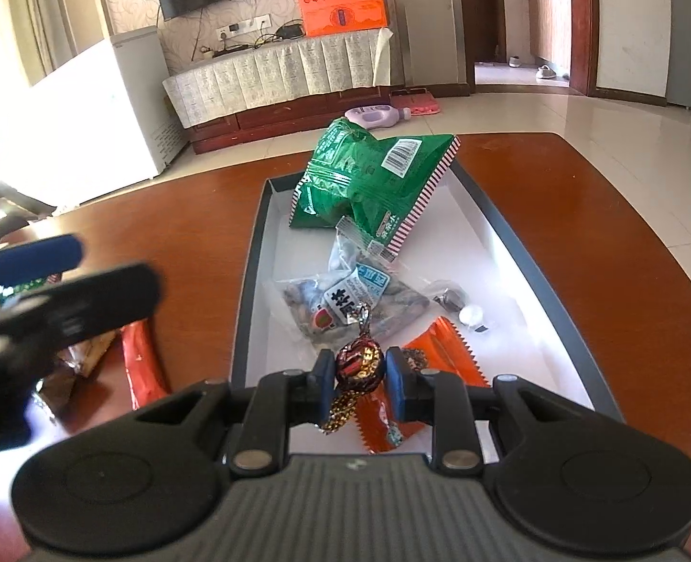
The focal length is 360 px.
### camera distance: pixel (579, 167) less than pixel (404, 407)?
no

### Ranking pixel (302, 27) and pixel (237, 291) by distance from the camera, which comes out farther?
pixel (302, 27)

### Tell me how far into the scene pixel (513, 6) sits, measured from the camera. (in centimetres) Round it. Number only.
240

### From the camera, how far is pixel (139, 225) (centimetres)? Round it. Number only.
40

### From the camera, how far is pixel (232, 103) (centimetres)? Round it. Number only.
170

